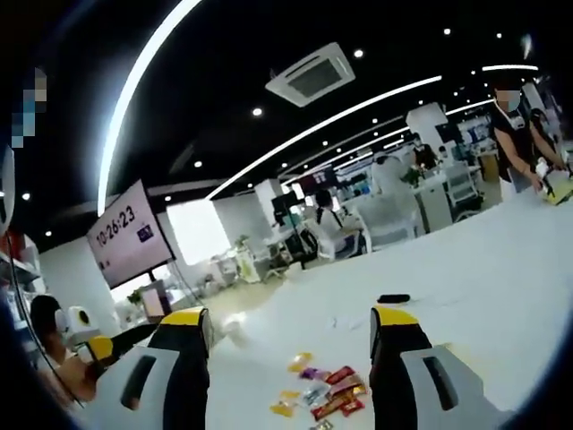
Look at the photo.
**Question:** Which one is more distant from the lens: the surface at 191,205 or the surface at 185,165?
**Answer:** surface at 191,205

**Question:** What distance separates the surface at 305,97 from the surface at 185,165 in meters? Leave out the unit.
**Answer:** 2.78

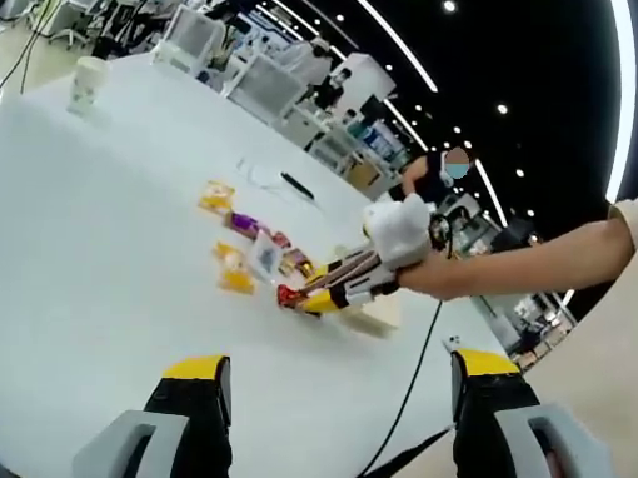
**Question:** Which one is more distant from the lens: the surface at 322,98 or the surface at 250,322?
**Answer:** surface at 322,98

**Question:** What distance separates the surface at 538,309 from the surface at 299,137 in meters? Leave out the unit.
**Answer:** 5.52

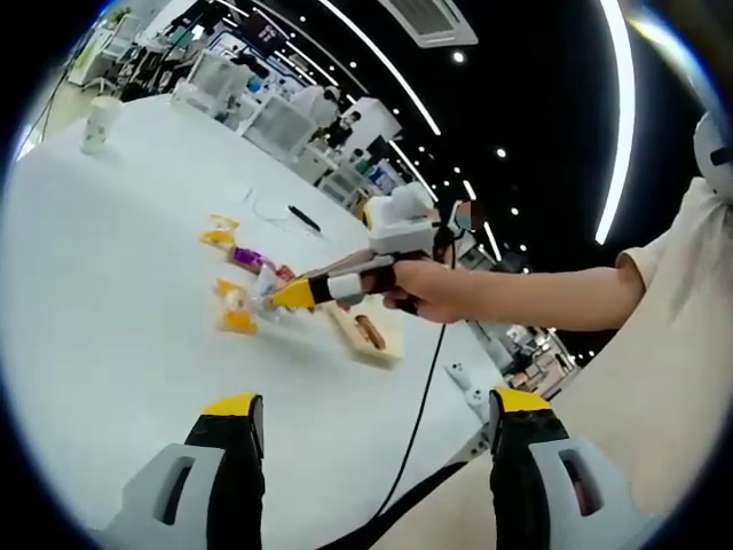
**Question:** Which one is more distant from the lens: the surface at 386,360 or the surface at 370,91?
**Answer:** surface at 370,91

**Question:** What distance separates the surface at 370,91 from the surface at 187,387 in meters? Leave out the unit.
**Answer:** 6.38

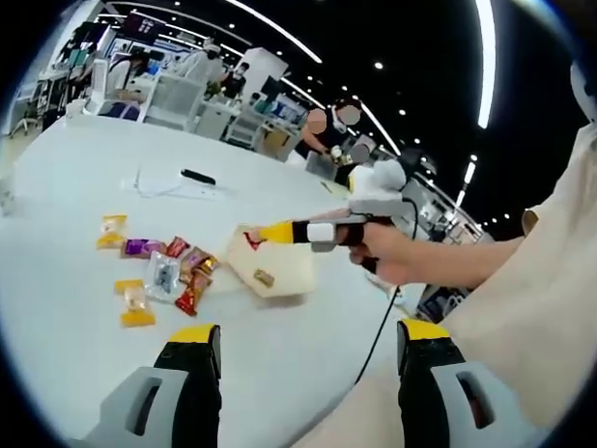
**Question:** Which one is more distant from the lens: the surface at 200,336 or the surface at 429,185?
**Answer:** surface at 429,185

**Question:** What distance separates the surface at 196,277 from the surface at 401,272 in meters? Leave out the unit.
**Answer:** 0.31

